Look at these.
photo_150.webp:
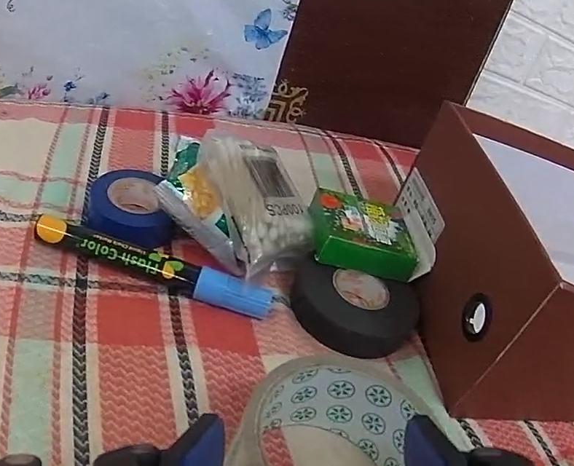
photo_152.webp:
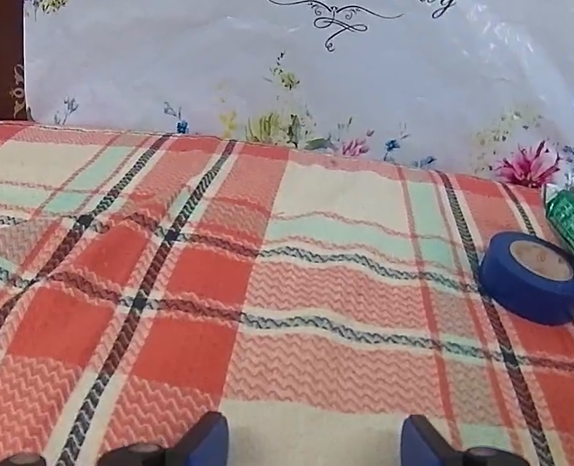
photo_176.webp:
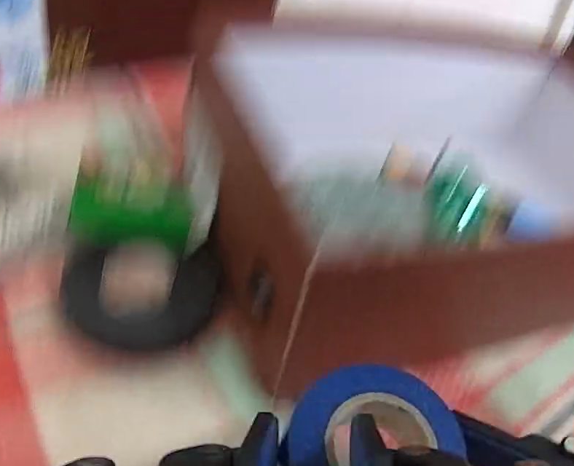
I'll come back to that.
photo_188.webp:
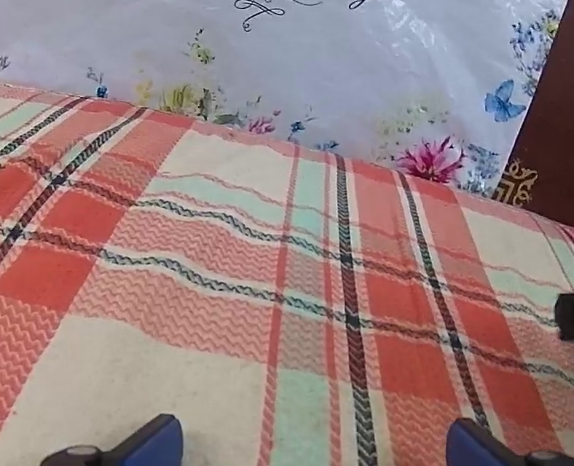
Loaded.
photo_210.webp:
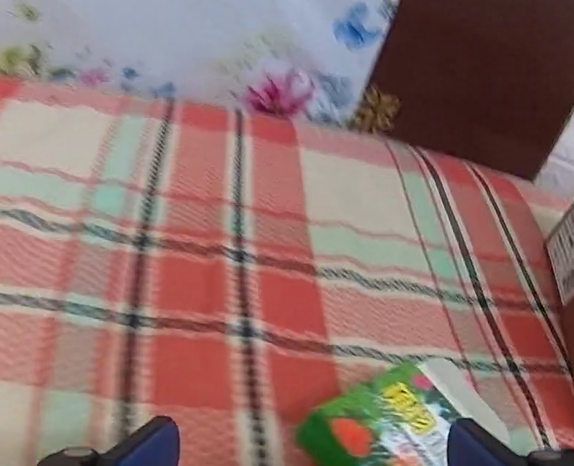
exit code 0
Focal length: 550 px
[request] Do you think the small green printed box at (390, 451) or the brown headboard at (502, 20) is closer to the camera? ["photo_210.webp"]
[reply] the small green printed box
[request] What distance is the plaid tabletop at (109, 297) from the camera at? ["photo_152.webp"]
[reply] 20.0 cm
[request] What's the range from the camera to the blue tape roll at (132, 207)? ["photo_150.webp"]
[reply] 29.8 cm
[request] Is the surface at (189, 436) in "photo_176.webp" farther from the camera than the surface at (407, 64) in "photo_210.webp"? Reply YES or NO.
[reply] NO
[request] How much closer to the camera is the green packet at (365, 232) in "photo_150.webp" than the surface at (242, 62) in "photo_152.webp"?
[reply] 6.1 cm
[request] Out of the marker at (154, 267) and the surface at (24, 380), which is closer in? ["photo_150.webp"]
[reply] the surface at (24, 380)
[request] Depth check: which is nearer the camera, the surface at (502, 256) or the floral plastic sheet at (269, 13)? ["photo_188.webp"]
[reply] the surface at (502, 256)
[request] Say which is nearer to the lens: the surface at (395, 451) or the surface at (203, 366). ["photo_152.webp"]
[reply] the surface at (395, 451)
